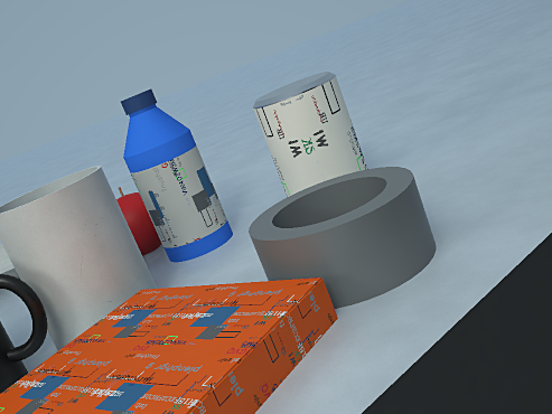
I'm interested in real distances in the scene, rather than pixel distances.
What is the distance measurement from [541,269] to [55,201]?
30.0cm

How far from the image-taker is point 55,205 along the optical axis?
42.4 cm

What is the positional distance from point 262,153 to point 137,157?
417 millimetres

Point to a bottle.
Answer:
[172,181]

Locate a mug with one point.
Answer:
(73,251)

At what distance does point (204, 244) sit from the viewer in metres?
0.569

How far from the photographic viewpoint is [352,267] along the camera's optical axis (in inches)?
14.24

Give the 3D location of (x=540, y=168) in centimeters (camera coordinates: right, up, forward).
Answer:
(18.7, 2.7, 46.8)

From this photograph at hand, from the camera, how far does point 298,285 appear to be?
35.3 centimetres

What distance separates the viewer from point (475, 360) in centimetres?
25.5

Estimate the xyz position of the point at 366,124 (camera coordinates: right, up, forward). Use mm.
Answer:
(120, 109, 862)

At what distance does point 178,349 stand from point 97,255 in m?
0.139

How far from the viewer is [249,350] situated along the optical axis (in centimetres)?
30.0

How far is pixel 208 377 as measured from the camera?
288 mm

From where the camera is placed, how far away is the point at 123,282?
45.2 cm

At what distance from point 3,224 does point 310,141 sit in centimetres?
24.3
